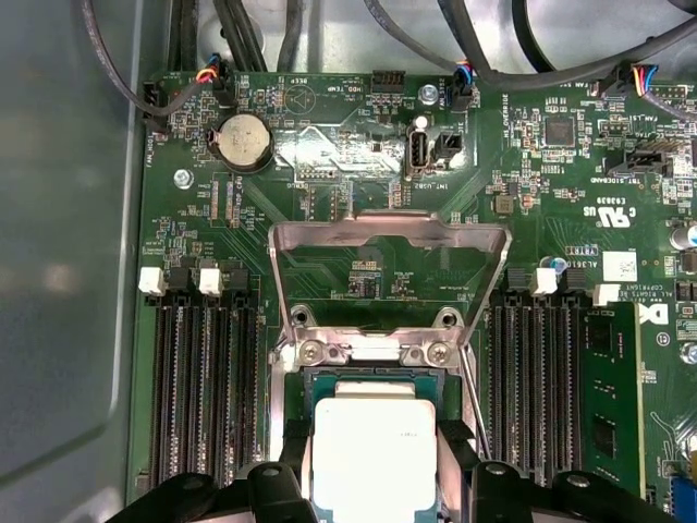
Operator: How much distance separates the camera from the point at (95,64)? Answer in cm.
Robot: 14 cm from the camera.
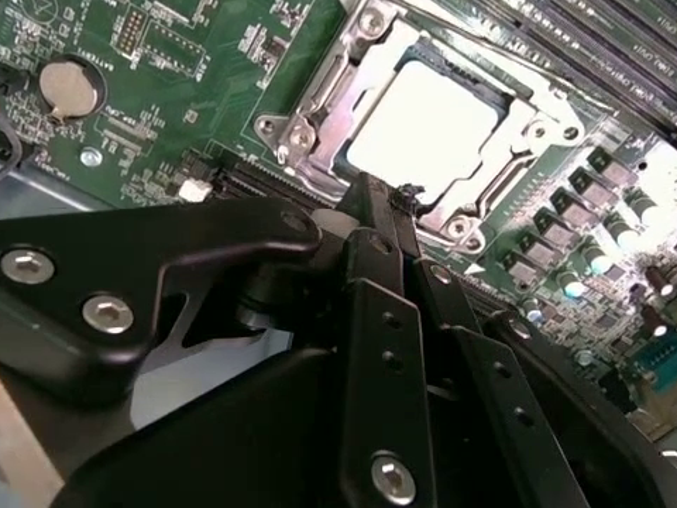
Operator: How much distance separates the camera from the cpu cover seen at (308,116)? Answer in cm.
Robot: 19 cm from the camera.
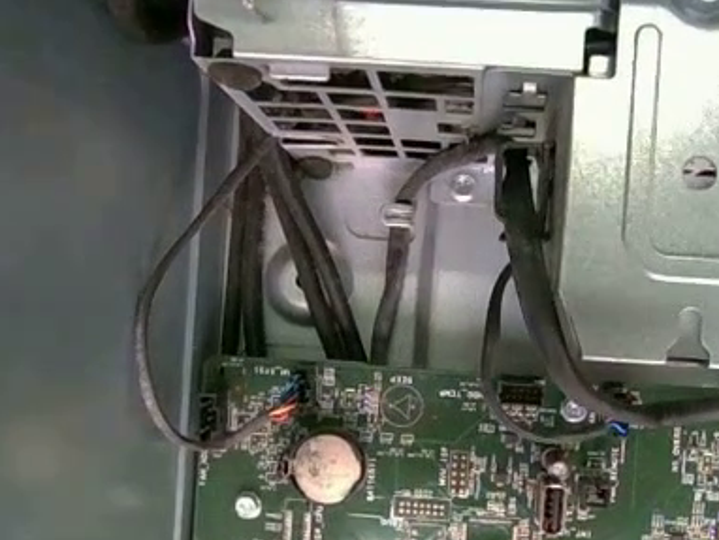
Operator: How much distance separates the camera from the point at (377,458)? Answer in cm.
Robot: 22 cm from the camera.
